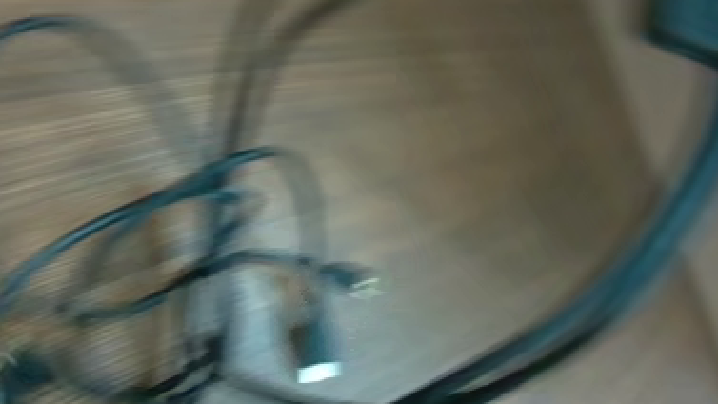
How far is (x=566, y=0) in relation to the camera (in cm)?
78.5

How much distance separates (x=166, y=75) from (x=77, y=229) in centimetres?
11.2

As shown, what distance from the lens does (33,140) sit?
0.952ft

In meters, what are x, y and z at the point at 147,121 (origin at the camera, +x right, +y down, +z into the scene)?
(-0.120, -0.046, 0.339)

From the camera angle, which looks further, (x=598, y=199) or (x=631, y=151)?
(x=631, y=151)

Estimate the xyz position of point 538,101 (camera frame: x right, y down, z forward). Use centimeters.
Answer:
(17.9, -10.1, 66.9)

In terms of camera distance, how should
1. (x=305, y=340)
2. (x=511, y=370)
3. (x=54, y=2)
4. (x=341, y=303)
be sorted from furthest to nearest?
(x=511, y=370)
(x=341, y=303)
(x=305, y=340)
(x=54, y=2)

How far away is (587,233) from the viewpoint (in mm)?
671

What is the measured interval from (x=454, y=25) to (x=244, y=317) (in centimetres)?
36.7

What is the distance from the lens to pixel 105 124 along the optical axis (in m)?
0.320

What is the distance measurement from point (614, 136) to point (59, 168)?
0.662m

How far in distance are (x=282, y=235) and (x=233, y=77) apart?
0.346ft

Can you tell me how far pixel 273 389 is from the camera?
1.148ft

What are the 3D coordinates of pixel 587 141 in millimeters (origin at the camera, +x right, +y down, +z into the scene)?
(248, -65, 727)

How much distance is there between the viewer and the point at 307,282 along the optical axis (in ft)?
1.280

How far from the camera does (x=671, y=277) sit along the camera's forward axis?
0.788 meters

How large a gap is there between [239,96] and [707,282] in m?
0.698

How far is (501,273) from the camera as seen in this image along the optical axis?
54.3cm

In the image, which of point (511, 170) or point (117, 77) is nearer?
point (117, 77)

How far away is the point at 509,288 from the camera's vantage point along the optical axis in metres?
0.546

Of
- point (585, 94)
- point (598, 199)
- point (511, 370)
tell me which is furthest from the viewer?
point (585, 94)

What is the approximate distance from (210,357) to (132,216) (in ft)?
0.288

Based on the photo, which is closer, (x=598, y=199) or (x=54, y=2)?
(x=54, y=2)
